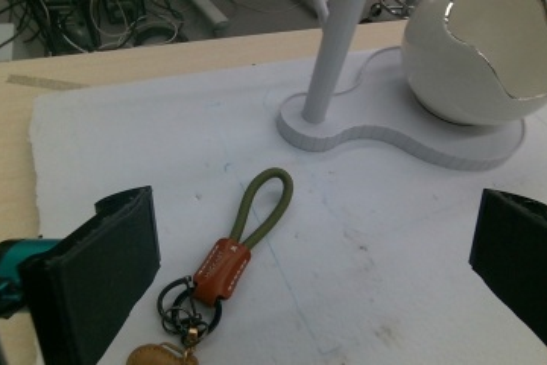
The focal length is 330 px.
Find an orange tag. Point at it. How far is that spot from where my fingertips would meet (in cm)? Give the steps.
Where the fingertips would meet: pixel (309, 204), depth ≈ 11.4 cm
Orange tag: pixel (218, 276), depth ≈ 19.0 cm
Ahead = object depth − fingertip depth = 19.0 − 11.4 = 7.6 cm
Right of the fingertips ≈ -4.6 cm
Down from the fingertips ≈ 4.6 cm
Distance = √(ahead² + right² + down²) = √(7.6² + (-4.6)² + 4.6²) = 10.0 cm
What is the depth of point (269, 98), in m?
0.308
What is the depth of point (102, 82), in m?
0.313
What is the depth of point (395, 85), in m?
0.326
